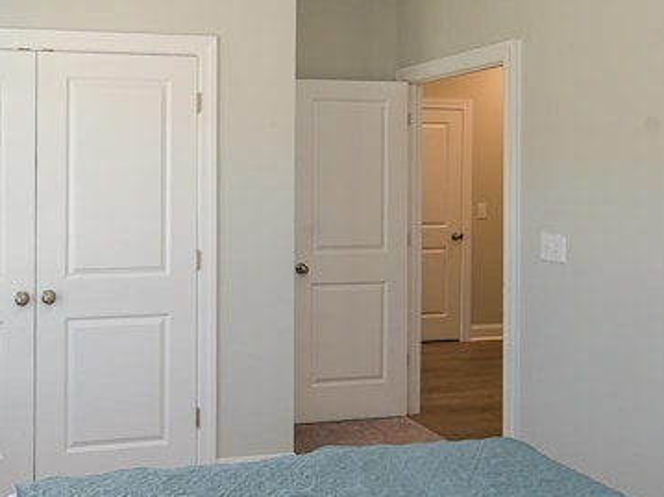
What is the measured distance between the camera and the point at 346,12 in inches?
196

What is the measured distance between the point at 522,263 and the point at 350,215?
4.16 ft

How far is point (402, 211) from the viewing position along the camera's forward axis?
16.6 ft

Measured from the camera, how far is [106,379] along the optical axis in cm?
376

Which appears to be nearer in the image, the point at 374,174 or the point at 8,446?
the point at 8,446

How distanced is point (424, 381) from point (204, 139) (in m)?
2.90

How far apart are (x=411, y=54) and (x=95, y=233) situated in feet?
7.01

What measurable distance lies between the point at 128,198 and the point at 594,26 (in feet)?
6.60

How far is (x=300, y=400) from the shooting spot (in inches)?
193

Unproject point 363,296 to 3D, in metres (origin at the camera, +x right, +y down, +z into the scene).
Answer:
(0.18, 0.27, 5.00)

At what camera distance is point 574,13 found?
360 cm

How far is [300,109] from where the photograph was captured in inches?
190

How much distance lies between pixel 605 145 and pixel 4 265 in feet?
8.03

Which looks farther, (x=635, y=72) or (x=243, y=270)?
(x=243, y=270)

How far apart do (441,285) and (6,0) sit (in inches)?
189

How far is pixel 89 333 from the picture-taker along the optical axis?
373cm

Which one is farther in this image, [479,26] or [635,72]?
[479,26]

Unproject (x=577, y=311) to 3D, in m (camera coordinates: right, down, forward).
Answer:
(0.99, 0.25, 3.61)

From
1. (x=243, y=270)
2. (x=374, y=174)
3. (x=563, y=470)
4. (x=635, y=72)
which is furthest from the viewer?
(x=374, y=174)

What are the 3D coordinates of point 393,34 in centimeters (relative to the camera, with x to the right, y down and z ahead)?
(35, -123, 509)

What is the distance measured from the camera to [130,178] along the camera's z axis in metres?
3.75

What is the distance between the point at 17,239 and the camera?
360 cm

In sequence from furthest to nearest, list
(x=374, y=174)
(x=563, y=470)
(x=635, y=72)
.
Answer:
1. (x=374, y=174)
2. (x=635, y=72)
3. (x=563, y=470)
